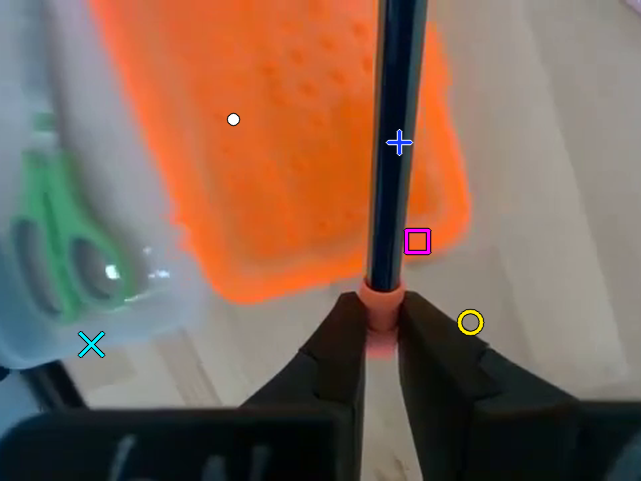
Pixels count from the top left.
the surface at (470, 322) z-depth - 0.239 metres
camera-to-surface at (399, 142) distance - 0.077 metres
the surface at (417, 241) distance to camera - 0.226 metres
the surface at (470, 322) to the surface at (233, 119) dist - 0.169 metres
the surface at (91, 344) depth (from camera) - 0.268 metres
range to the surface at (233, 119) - 0.229 metres
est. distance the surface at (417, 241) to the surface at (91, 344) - 0.204 metres
